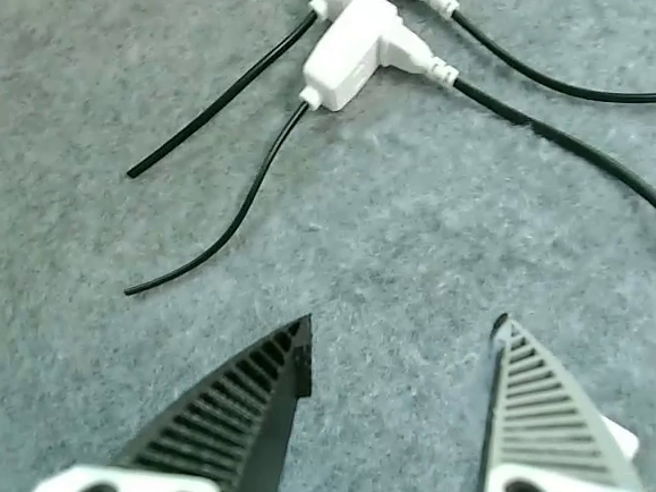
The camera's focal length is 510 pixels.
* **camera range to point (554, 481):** 7 centimeters.
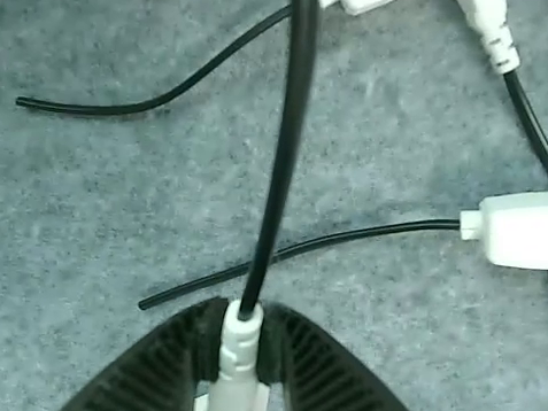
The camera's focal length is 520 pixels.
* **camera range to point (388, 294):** 20 centimeters.
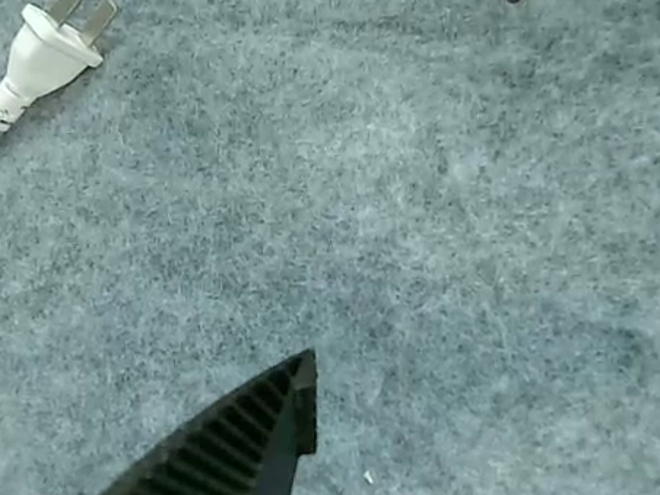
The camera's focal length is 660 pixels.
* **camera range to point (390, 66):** 17 centimeters.
